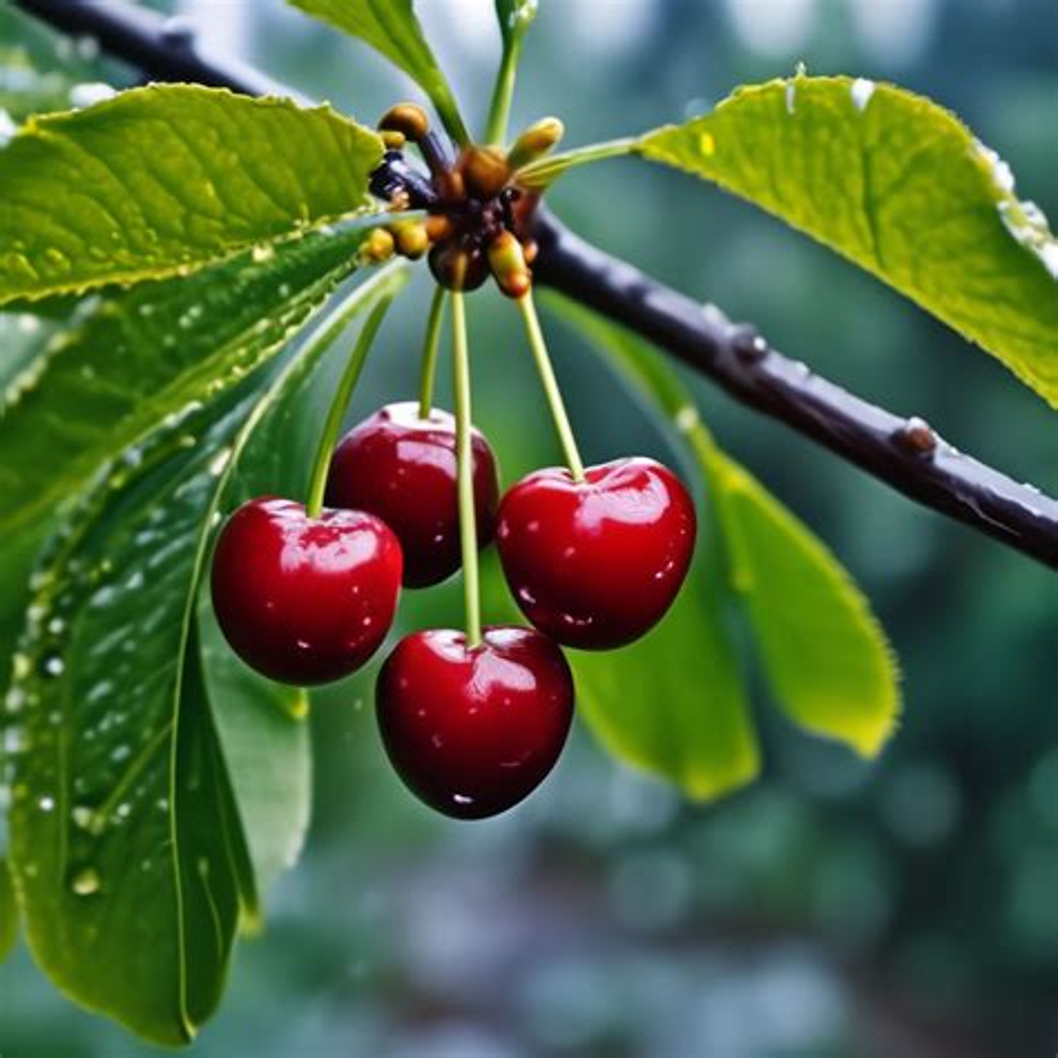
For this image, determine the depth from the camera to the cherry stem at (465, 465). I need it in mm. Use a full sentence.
The cherry stem at (465, 465) is at a depth of 294 mm.
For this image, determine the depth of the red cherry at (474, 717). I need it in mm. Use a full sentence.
The red cherry at (474, 717) is at a depth of 287 mm.
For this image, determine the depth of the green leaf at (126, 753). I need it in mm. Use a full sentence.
The green leaf at (126, 753) is at a depth of 321 mm.
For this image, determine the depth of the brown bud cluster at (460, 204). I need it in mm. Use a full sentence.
The brown bud cluster at (460, 204) is at a depth of 299 mm.
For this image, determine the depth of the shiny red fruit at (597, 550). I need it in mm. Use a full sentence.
The shiny red fruit at (597, 550) is at a depth of 286 mm.
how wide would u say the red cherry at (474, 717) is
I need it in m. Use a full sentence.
The true width of the red cherry at (474, 717) is 0.023 m.
